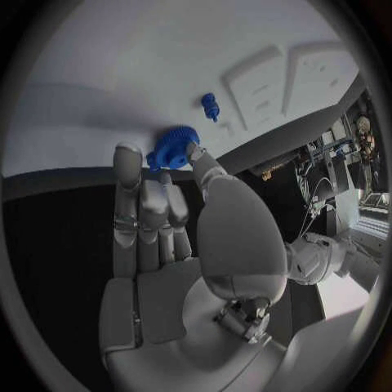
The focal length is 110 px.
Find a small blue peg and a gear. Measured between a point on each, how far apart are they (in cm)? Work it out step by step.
Small blue peg: pixel (211, 105), depth ~ 8.2 cm
Gear: pixel (170, 148), depth ~ 12.3 cm
Difference across the image ~ 4.6 cm
Depth difference = 12.3 - 8.2 = 4.1 cm
Total distance = sqrt(difference across the image**2 + depth difference**2) = sqrt(4.6**2 + 4.1**2) = 6.2 cm
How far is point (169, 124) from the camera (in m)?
0.106
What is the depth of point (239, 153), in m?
0.283
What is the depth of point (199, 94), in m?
0.080
